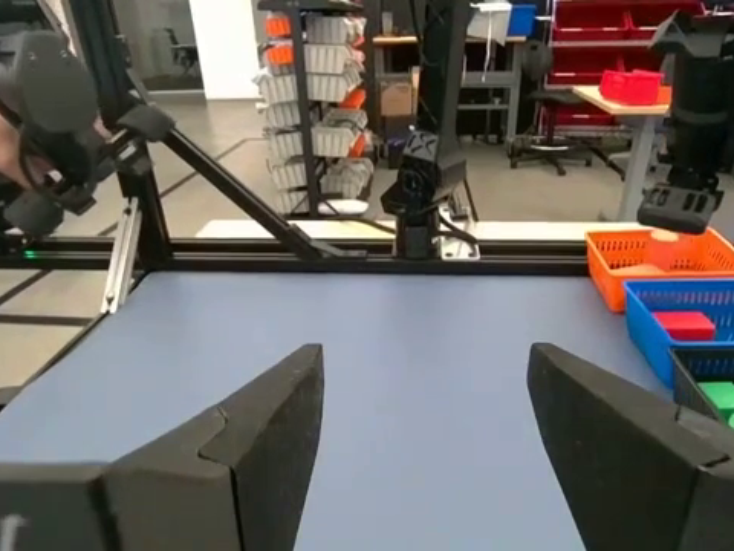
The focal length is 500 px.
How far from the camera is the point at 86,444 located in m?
0.406

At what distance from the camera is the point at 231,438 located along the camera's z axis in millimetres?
64

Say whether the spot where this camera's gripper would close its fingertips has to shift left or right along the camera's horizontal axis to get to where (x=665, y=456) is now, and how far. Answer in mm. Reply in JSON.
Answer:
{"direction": "right", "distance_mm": 25}

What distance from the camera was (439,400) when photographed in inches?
17.08

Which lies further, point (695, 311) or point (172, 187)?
point (172, 187)

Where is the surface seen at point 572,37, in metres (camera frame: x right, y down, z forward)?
(1.528, -1.766, 3.627)

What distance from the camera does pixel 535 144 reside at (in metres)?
3.905

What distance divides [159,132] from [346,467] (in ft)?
1.463

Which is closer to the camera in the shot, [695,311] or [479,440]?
[479,440]

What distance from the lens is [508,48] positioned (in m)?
3.763

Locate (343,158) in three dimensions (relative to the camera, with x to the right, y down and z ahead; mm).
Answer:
(-144, -718, 3051)

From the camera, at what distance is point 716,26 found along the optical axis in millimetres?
381

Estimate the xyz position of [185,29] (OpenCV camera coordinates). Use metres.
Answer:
(-1.664, -2.255, 4.564)

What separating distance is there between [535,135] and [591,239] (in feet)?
11.967

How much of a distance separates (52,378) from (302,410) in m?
0.500

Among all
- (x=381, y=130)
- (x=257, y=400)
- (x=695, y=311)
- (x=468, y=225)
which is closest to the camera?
(x=257, y=400)

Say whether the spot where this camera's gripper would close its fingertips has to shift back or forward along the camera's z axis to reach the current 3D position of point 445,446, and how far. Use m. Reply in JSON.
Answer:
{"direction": "forward", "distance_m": 0.279}

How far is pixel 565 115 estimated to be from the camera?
379.5 centimetres

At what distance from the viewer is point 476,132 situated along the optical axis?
4.342 metres

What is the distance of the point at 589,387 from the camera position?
0.263 ft

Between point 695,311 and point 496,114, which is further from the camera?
point 496,114

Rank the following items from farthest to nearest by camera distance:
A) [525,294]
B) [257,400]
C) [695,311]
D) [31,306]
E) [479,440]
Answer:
1. [31,306]
2. [525,294]
3. [695,311]
4. [479,440]
5. [257,400]

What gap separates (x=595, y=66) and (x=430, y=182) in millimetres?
3819

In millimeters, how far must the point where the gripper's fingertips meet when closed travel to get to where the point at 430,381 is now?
360

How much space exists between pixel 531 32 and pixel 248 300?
12.361 ft

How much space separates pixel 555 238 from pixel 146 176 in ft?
1.804

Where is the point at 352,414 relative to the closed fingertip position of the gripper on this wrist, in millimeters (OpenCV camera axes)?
(-25, 100, 317)
